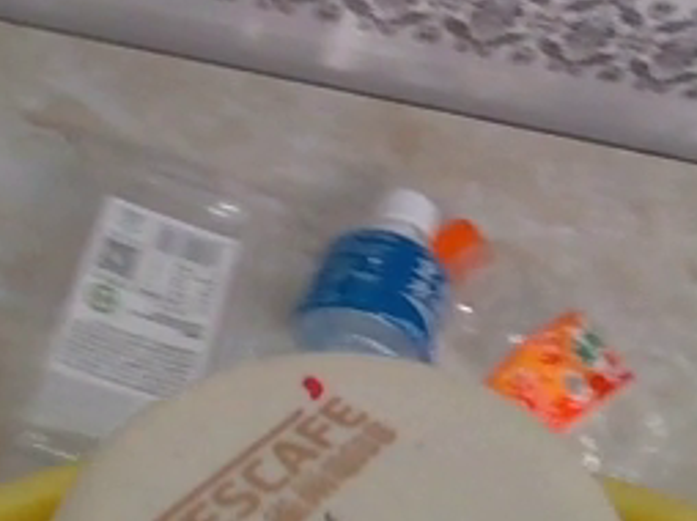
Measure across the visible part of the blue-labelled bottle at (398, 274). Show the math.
Real span ≈ 5.7 cm
Edge pixels: (321, 266), (446, 279)
Span in pixels = √((446 − 321)² + (279 − 266)²) = 126 px
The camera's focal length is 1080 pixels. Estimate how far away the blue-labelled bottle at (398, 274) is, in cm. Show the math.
Distance = focal length × real span / span in pixels = 1080 × 5.7 / 126 = 48.9 cm
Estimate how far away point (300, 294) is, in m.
0.53
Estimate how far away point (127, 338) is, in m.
0.43
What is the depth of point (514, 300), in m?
0.57
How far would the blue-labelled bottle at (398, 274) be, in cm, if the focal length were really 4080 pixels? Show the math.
Distance = focal length × real span / span in pixels = 4080 × 5.7 / 126 = 184.6 cm
